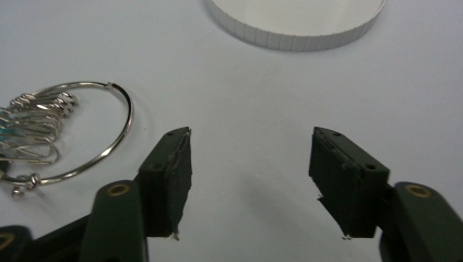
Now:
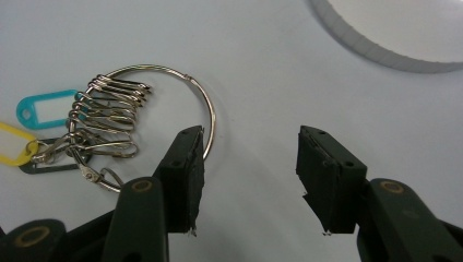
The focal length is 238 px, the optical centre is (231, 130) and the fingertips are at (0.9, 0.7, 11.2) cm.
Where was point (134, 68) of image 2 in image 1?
[59, 86]
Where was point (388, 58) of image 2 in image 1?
[296, 43]
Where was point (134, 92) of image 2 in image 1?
[57, 100]
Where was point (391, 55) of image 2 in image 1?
[297, 39]
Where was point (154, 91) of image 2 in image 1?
[78, 101]
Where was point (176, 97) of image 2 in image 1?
[100, 105]
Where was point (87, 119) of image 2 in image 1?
[7, 131]
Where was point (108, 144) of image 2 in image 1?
[29, 153]
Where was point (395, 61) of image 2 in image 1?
[303, 44]
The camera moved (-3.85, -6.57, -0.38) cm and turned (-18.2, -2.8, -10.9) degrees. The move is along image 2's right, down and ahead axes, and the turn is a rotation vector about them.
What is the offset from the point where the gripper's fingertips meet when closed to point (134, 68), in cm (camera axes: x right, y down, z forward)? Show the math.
Match in image 1: (59, 86)
Lens distortion: small
With the camera's turn undone = (59, 86) rotated by (18.2, 2.8, 10.9) degrees = (73, -33)
Shift in y = -33 - 68 = -101 px
Pixels from centre = -33 - 130 = -163 px
Depth = (focal length * move down - pixels from centre * move ahead) / shift = (238 * (-6.57) - (-163) * (-0.38)) / (-101) = (-1563.66 - 61.94) / (-101) = -1625.6 / (-101) = 16.1 cm
Right of the camera = (x - centre x) * depth / focal length = (134 - 231) * 16.1 / 238 = -6.6 cm
Down from the camera = (y - centre y) * depth / focal length = (68 - 130) * 16.1 / 238 = -4.2 cm
Offset = (right, down, depth) - fingertips = (-6.6, -4.2, 16.1) - (0.9, 0.7, 11.2) = (-7.5, -4.9, 4.9) cm
Would the fingertips close on that exact spot? no
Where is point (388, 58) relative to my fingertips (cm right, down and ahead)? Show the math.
Match in image 1: (296, 43)
Lens distortion: small
With the camera's turn undone = (296, 43) rotated by (18.2, 2.8, 10.9) degrees = (349, -40)
Shift in y = -40 - 58 = -98 px
Pixels from centre = -40 - 130 = -170 px
Depth = (focal length * move down - pixels from centre * move ahead) / shift = (238 * (-6.57) - (-170) * (-0.38)) / (-98) = (-1563.66 - 64.6) / (-98) = -1628.26 / (-98) = 16.6 cm
Right of the camera: about 11.1 cm
Down from the camera: about -5.1 cm
Offset = (right, down, depth) - fingertips = (11.1, -5.1, 16.6) - (0.9, 0.7, 11.2) = (10.2, -5.8, 5.4) cm
Would the fingertips close on that exact spot? no
